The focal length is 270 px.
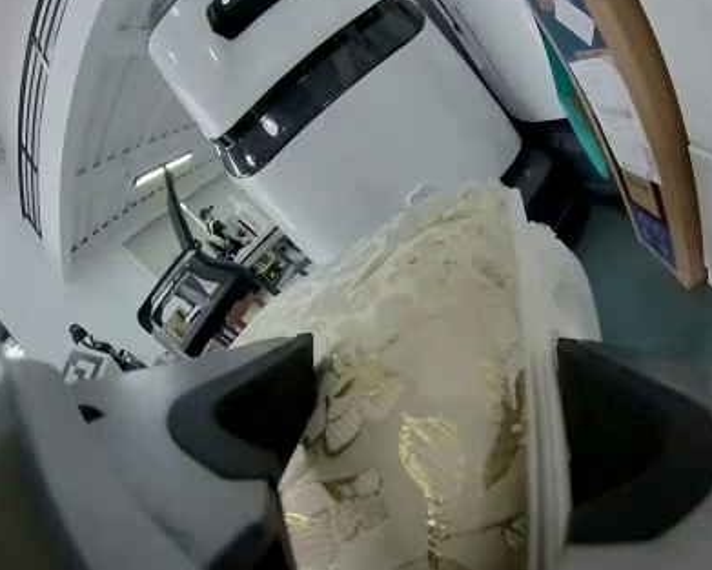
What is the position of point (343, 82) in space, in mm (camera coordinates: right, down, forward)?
(-41, -345, 403)

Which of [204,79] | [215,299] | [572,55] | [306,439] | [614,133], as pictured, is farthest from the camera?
[215,299]

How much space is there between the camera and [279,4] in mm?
353

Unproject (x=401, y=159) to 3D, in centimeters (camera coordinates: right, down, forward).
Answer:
(7.7, -22.8, 46.2)

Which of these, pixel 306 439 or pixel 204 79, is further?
pixel 204 79

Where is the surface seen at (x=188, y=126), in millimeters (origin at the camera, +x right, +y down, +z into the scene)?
(-2962, -2392, 3986)

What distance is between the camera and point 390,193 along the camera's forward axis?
19.42 inches

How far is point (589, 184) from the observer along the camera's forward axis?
44.4 cm

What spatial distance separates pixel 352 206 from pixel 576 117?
0.444 metres

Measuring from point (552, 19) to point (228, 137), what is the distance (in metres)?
0.577

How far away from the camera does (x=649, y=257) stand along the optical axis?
334 millimetres

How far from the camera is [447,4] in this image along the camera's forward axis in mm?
414

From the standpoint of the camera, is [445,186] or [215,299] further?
[215,299]

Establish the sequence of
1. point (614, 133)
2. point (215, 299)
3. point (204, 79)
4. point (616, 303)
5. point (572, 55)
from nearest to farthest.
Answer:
1. point (572, 55)
2. point (614, 133)
3. point (616, 303)
4. point (204, 79)
5. point (215, 299)

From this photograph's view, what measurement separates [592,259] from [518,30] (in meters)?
0.511

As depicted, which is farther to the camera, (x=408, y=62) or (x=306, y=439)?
(x=408, y=62)

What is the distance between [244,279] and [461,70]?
1111 mm

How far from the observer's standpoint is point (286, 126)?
45.0 cm

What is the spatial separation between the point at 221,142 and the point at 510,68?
65.1 centimetres

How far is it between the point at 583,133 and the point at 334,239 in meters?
0.514

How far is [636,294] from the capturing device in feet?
1.127

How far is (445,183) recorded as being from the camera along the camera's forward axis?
47.8 centimetres

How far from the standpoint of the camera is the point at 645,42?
8.5 cm
